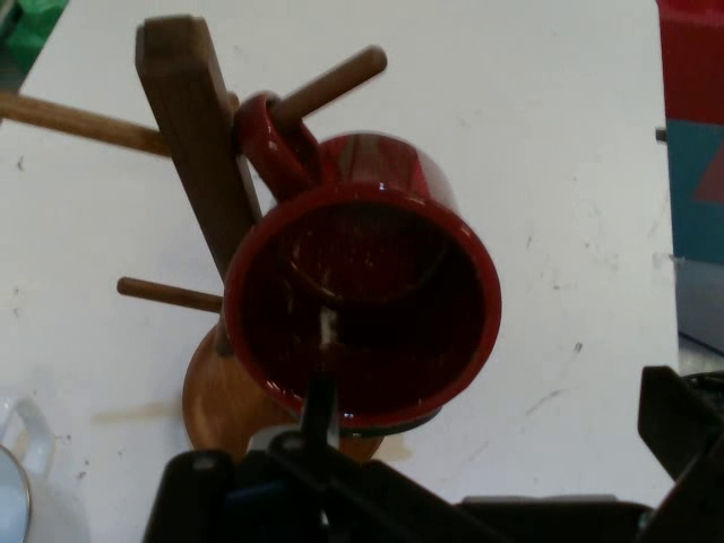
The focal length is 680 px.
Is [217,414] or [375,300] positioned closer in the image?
[375,300]

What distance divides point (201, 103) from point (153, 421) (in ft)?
1.057

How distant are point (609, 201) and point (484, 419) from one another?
21.4 centimetres

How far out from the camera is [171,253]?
55.9 centimetres

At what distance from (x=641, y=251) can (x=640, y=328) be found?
6.7cm

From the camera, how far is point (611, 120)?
602mm

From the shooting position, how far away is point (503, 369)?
19.32 inches

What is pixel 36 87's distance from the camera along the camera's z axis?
663 millimetres

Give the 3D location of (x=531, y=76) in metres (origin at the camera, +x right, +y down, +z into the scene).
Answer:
(0.155, -0.179, 0.634)

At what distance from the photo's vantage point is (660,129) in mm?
595

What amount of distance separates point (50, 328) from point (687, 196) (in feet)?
3.038

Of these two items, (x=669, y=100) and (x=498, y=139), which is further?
(x=669, y=100)

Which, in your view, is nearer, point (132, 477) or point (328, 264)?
point (328, 264)

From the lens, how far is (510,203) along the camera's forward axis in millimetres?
563

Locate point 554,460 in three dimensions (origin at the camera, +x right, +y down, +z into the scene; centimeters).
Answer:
(12.7, 12.6, 45.7)

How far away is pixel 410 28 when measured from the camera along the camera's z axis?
0.675m

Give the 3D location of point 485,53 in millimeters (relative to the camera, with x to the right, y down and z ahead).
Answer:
(116, -206, 651)

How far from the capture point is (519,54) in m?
0.648

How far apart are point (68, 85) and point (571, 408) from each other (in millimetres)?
540

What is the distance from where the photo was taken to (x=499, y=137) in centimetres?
59.9

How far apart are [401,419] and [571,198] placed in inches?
14.00

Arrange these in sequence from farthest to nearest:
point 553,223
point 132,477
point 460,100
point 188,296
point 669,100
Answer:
point 669,100, point 460,100, point 553,223, point 132,477, point 188,296

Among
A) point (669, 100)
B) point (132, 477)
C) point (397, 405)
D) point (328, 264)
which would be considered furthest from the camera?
point (669, 100)
